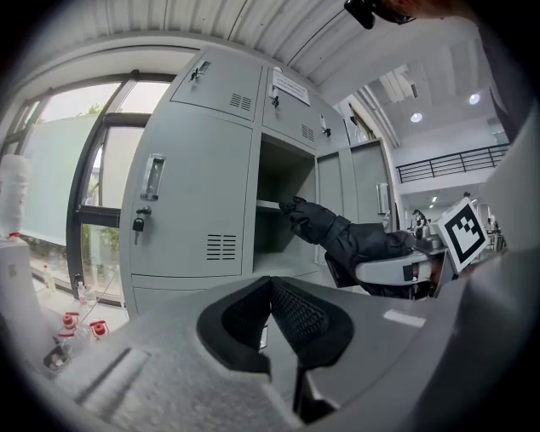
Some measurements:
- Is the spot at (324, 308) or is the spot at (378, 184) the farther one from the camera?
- the spot at (378, 184)
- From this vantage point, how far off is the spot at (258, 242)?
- 78.1 cm
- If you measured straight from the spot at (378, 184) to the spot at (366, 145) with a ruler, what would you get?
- 14.4 cm
